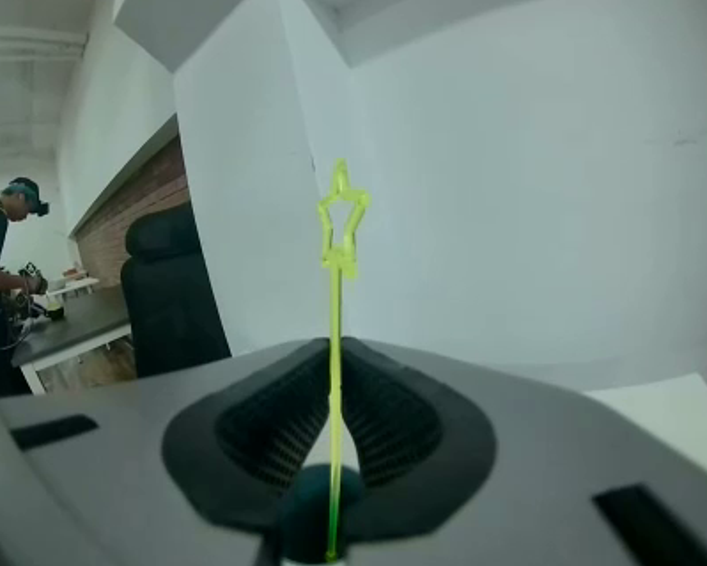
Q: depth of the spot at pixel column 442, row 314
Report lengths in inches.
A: 21.8in.
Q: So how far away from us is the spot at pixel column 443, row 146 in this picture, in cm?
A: 42.1cm.
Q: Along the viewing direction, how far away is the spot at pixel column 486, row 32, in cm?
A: 29.8cm.
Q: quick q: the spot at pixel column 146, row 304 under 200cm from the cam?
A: Yes.
